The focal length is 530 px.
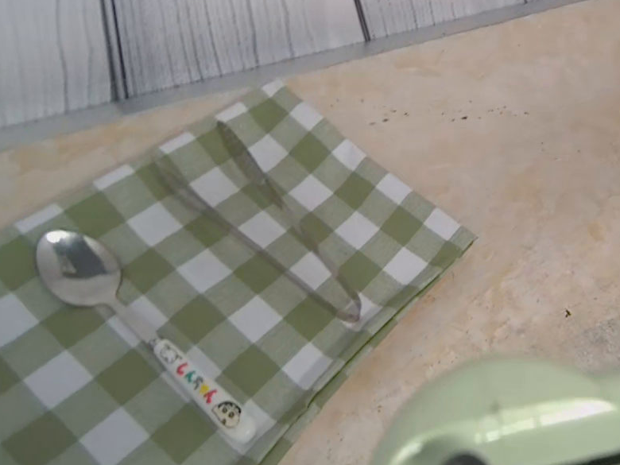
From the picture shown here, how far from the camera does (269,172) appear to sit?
17.41 inches

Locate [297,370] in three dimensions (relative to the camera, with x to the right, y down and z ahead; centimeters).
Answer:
(-0.3, 8.2, 36.8)

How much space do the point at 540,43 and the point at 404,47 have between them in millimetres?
167

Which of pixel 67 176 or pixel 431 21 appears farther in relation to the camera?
pixel 431 21

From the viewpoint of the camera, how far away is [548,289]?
39.6 centimetres

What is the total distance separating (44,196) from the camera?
0.449 m

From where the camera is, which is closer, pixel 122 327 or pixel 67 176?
pixel 122 327

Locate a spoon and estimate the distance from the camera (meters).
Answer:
(83,268), 0.396 meters

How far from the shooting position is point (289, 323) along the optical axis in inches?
15.10

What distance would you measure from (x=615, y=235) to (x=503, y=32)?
0.884 ft

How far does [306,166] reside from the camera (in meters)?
0.442

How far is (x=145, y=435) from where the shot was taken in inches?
13.92

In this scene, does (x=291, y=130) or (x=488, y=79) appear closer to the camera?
(x=291, y=130)

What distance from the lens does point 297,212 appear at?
16.79 inches

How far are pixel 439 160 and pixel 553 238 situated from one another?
0.121 m

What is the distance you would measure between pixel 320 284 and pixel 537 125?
26.8 cm

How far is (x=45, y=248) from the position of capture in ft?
1.308

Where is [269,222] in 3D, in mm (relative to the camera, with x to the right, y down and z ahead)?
(-24, -7, 423)
